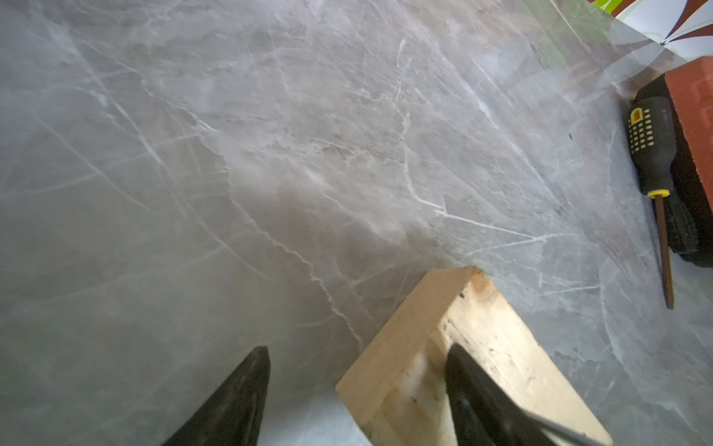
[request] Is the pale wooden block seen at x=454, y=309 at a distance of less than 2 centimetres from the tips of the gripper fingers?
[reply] No.
